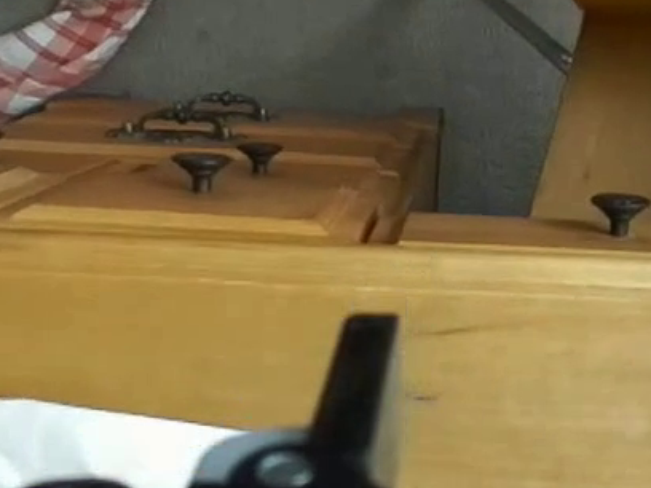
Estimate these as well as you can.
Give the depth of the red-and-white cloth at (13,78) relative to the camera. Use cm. It's roughly 124.8 cm from the lens.
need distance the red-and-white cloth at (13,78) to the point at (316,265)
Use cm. About 81.5 cm, straight-line.
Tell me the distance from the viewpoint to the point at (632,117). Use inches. It's 32.0 in away.
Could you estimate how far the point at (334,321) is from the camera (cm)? 51.6 cm or so.
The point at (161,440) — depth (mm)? Around 523 mm.
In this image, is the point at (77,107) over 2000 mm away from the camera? No.
